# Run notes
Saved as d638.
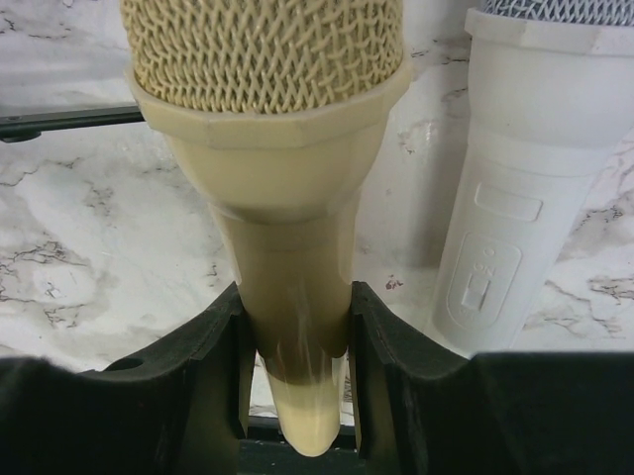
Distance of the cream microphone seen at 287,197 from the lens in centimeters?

Approximately 7.4 cm

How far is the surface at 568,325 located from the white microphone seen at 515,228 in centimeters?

Approximately 9.4 cm

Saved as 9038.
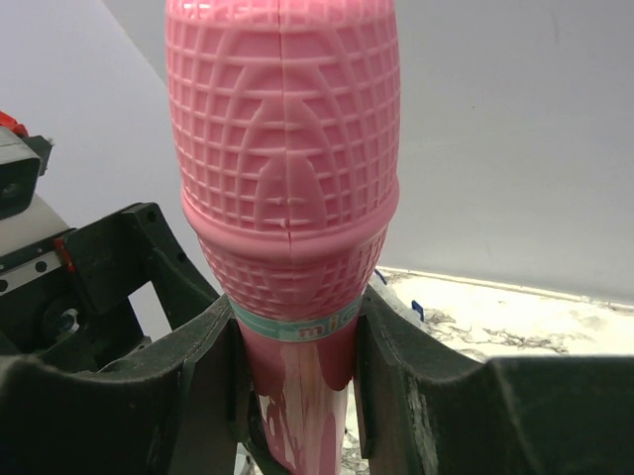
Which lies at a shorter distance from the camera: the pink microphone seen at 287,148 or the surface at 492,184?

The pink microphone seen at 287,148

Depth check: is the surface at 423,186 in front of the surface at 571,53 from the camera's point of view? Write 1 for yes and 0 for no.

0

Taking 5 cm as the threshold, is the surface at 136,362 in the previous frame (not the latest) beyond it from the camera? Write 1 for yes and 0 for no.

1

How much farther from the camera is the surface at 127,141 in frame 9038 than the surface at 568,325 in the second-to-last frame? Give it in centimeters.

54.7 cm

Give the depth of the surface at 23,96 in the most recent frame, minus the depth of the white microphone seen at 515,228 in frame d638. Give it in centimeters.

50.9 cm

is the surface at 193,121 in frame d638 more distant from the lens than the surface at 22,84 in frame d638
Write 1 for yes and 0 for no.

0

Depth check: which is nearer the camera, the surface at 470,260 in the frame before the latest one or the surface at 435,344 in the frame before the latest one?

The surface at 435,344 in the frame before the latest one

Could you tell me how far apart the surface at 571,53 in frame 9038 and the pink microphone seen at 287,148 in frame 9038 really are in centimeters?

Approximately 36.5 cm

